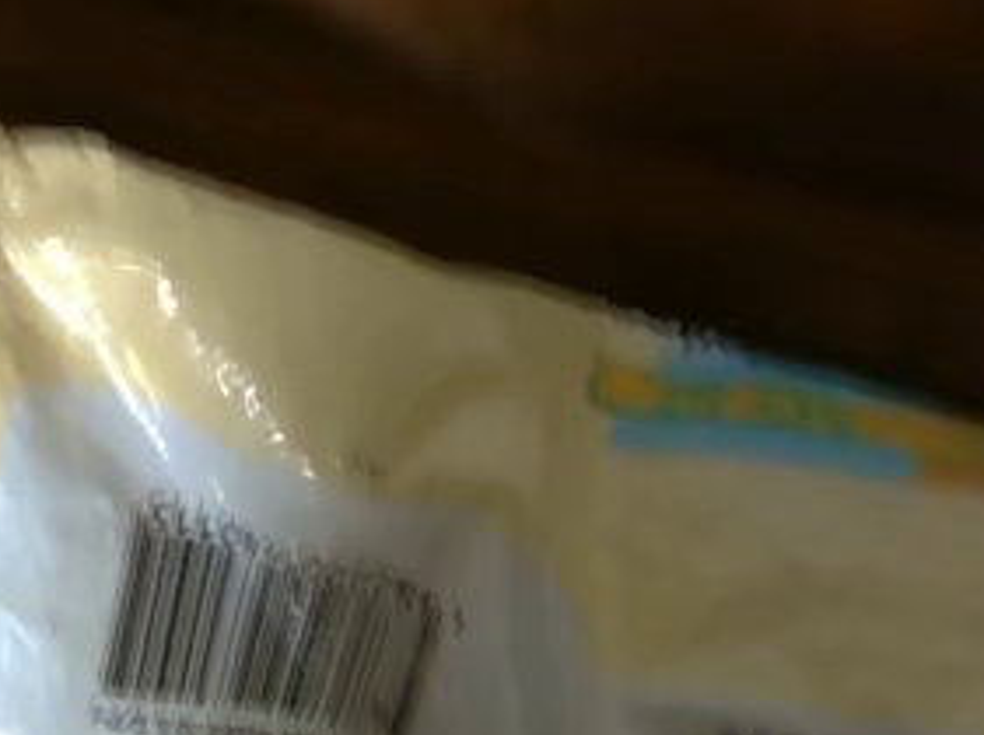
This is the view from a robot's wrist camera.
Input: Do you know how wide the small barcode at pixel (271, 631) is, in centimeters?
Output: 1.3 centimeters
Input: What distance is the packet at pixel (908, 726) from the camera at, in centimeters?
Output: 9.8 centimeters
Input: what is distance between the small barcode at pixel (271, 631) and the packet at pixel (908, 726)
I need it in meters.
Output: 0.056 meters
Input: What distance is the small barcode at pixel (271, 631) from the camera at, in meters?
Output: 0.089 meters
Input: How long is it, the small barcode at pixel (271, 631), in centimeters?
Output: 2.6 centimeters
